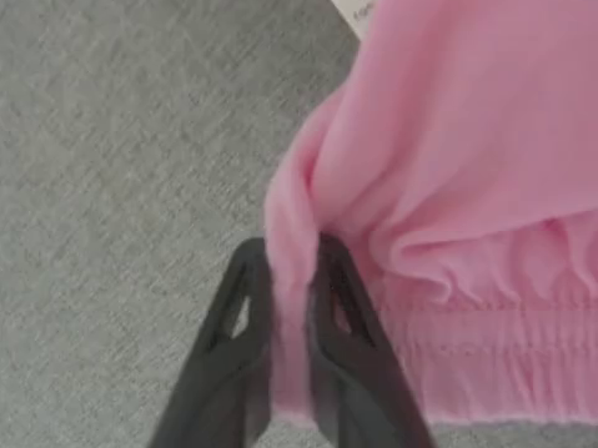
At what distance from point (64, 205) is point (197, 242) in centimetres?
4.5

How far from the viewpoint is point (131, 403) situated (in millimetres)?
182

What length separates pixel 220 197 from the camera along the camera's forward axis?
0.485 ft

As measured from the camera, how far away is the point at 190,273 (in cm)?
15.8

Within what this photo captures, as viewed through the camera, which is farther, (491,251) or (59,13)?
(59,13)

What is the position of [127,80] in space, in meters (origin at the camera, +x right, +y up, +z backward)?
(-0.043, 0.036, -0.151)

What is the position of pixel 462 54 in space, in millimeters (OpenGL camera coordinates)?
(28, 30, -105)

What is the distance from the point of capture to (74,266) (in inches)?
6.96

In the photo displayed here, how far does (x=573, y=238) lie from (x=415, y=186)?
29mm

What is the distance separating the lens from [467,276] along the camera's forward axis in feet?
0.379

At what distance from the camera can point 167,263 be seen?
16.1 centimetres

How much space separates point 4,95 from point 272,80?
0.088m

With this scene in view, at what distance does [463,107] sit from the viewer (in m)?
0.107

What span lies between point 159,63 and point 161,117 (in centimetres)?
1.3

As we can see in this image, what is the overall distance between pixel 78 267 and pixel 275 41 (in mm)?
89

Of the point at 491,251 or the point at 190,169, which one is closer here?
the point at 491,251

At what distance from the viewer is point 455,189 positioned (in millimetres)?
111

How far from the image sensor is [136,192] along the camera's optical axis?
159 millimetres

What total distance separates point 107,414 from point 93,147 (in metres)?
0.081

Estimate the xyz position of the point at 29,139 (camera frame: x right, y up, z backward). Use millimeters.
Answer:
(-76, 24, -172)
